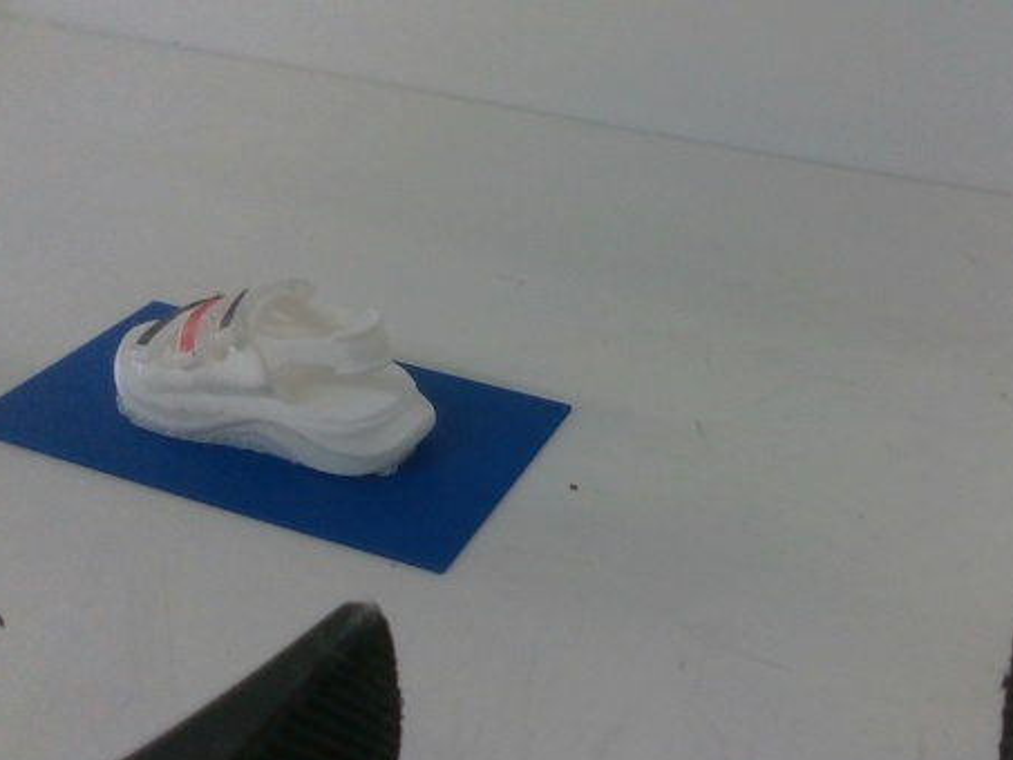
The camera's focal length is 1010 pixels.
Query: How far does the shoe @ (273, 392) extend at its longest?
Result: Approx. 11.5 cm
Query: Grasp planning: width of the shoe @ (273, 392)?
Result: Approx. 6.0 cm
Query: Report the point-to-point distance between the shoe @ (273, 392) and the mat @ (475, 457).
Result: Approx. 7.1 cm
